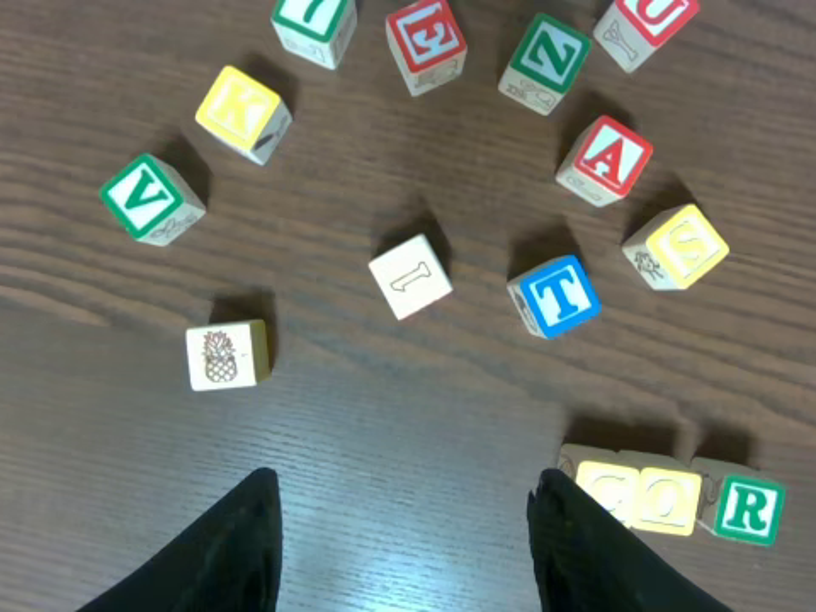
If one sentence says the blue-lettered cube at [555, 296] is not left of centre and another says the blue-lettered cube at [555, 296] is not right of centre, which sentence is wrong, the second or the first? the second
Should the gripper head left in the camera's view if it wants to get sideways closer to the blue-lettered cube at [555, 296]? no
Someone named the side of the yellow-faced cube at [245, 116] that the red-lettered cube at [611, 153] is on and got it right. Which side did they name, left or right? right
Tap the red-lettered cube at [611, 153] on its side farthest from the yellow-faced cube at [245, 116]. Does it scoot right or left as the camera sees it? left
